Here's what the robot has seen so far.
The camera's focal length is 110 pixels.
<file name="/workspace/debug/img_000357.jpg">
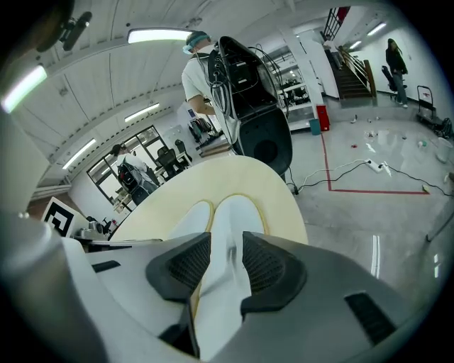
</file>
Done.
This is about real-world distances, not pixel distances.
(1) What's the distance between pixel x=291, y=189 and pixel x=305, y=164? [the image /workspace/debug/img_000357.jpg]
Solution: 51.7 centimeters.
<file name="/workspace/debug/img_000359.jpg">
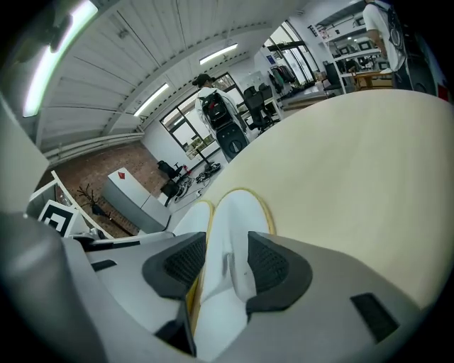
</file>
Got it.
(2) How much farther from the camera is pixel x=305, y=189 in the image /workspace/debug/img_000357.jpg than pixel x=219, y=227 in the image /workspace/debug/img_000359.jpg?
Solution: 78.4 centimeters.
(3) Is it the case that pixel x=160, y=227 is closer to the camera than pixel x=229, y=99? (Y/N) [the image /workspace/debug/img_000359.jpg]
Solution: N.
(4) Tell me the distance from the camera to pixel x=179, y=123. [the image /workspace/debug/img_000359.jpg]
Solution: 396.6 centimeters.
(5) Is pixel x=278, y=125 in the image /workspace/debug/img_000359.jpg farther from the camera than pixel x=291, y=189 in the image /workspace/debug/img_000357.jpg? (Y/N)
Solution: N.
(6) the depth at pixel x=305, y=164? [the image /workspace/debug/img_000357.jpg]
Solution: 127.0 centimeters.
